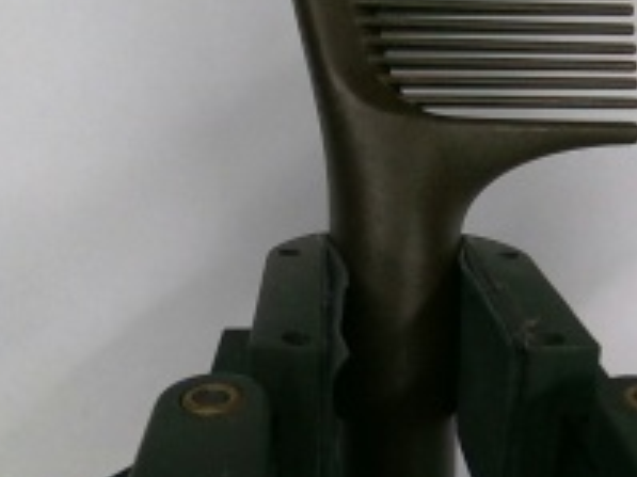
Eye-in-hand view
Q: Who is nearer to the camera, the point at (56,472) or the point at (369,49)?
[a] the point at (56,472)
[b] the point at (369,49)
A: b
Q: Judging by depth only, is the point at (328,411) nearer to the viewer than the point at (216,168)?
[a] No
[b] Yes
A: b
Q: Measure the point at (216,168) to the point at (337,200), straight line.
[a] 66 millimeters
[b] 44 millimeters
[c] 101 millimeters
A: a
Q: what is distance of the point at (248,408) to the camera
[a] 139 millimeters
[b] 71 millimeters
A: b
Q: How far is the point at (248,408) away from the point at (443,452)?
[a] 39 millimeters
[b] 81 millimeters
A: a
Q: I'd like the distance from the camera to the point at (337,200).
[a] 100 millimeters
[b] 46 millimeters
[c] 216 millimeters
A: a
